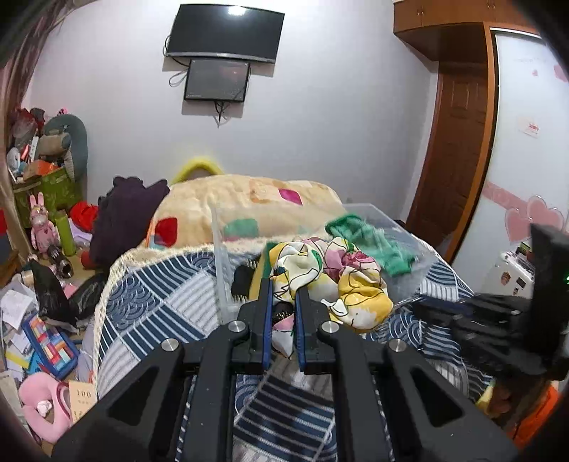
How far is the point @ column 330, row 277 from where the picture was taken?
0.13 m
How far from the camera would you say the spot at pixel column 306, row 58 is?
1.23 m
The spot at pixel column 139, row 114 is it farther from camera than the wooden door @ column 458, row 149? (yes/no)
no
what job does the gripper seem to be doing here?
moving a patterned cloth into or out of a bin
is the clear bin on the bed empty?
No, it has cloth items in it.
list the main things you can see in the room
bed, clear plastic bin, folded cloths, wall-mounted screens, door, plush toys, neck pillow
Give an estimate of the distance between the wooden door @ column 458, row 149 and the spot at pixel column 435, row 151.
0.31 m
